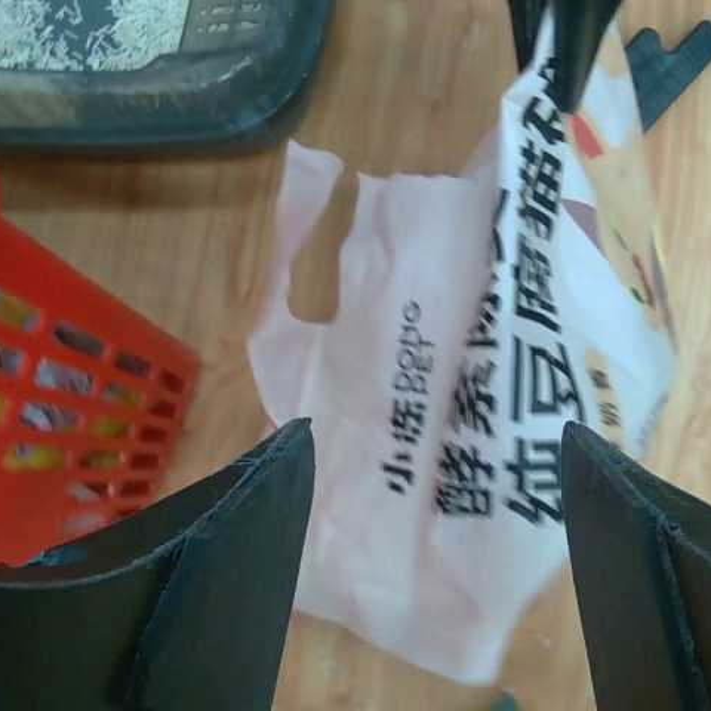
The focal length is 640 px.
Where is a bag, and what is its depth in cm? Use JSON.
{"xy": [493, 334], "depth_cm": 19.3}
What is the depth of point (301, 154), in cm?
23.1
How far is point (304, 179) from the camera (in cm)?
23.6
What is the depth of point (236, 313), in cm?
38.5
